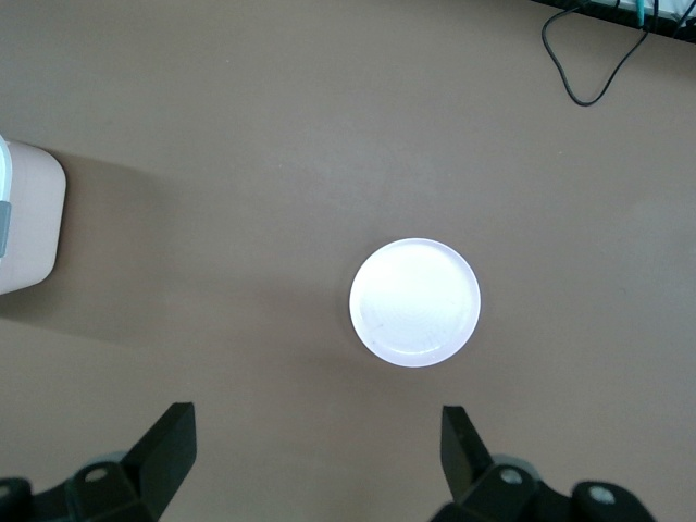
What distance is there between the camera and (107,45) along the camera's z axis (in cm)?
58.4

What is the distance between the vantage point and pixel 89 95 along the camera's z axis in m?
0.590

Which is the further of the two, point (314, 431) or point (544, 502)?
point (314, 431)

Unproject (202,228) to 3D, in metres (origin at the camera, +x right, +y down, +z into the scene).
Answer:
(-0.213, -0.049, 0.606)

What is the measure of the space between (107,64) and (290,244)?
0.360 m

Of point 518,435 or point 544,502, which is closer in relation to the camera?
point 544,502

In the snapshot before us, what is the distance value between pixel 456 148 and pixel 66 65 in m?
0.561

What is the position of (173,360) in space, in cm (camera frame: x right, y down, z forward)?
(-26.4, 14.6, 62.3)

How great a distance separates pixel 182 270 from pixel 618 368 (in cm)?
65.8

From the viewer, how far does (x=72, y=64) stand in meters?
0.587

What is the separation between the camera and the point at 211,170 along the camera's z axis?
0.598 metres

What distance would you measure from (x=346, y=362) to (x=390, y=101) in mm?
379

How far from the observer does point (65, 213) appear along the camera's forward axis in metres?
0.605

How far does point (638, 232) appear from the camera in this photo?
599 millimetres

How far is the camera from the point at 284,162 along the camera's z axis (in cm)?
59.6

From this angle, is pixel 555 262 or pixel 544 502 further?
pixel 555 262

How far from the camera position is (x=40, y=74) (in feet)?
1.930

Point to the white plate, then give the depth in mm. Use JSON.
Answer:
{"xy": [414, 302], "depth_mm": 606}
